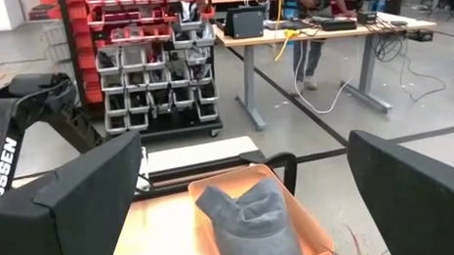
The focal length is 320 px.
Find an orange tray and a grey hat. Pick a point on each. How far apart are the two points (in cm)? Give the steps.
Orange tray: at (235, 181), depth ≈ 72.1 cm
Grey hat: at (253, 226), depth ≈ 52.9 cm
Gap in the image plane ≈ 2.6 cm
Depth gap = 72.1 - 52.9 = 19.2 cm
Total distance = √(gap in the image plane² + depth gap²) = √(2.6² + 19.2²) = 19.4 cm
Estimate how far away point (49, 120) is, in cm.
44.3
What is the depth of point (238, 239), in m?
0.524
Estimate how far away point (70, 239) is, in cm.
6.4
